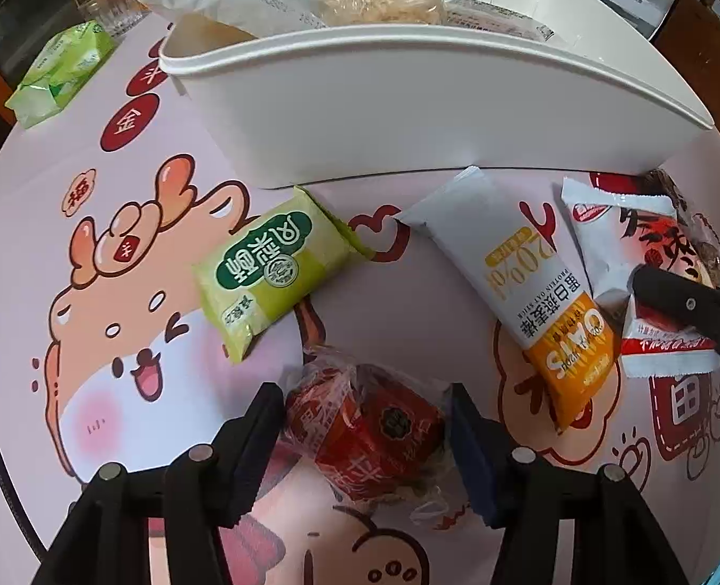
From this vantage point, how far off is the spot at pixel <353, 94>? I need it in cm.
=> 10.1 centimetres.
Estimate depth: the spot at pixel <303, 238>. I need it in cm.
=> 13.0 centimetres.
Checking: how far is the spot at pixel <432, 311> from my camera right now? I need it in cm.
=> 14.0 centimetres.
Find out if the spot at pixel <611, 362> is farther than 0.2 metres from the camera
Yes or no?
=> No.
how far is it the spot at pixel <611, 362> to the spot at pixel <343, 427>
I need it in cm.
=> 12.0 centimetres.
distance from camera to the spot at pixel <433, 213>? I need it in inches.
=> 5.3 inches.
